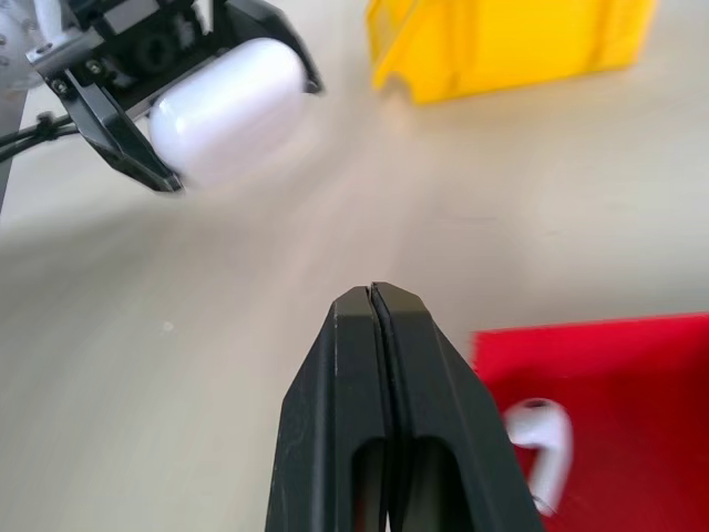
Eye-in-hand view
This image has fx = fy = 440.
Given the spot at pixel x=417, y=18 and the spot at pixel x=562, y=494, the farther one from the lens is the spot at pixel x=417, y=18.
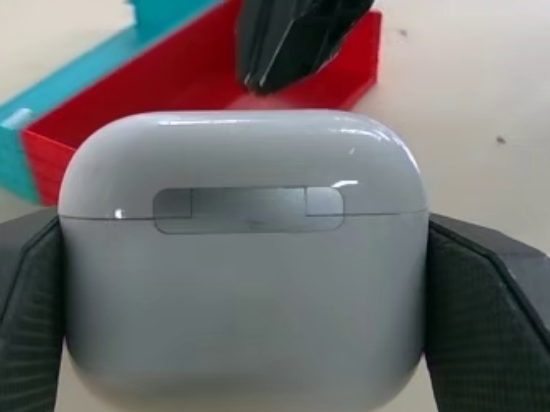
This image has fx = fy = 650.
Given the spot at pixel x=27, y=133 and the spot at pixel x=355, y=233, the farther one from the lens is the spot at pixel x=27, y=133.
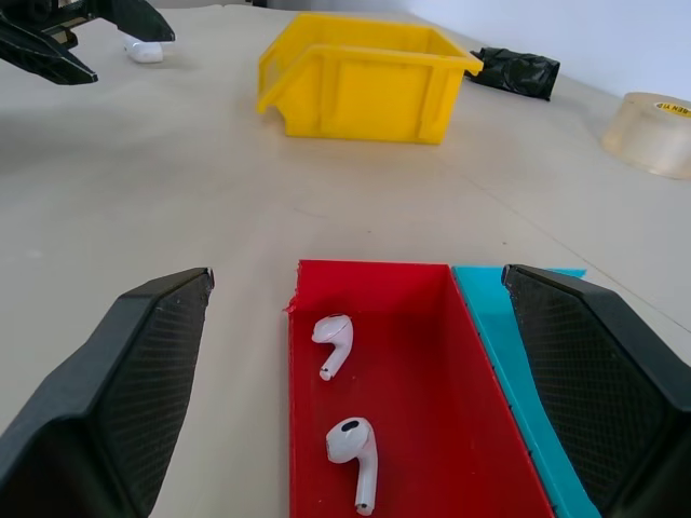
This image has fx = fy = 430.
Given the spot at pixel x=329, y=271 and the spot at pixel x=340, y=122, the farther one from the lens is the spot at pixel x=340, y=122.
